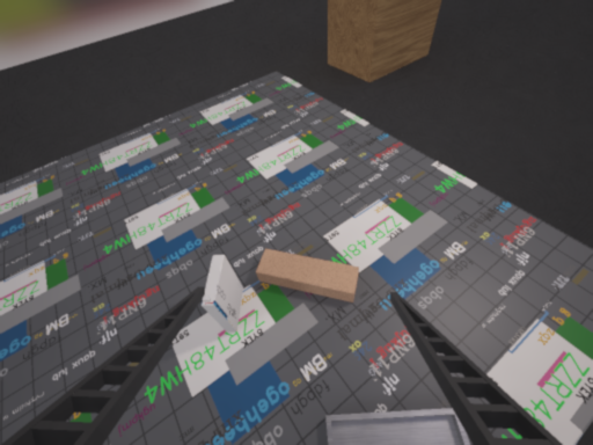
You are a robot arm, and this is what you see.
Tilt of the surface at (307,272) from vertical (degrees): 90°
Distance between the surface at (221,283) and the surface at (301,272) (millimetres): 85 millimetres
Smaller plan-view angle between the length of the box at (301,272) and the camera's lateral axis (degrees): 16°
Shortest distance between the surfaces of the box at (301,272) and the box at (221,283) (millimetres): 19 millimetres
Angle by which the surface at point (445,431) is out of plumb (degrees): 90°
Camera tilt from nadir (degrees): 39°
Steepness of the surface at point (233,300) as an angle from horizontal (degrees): 90°
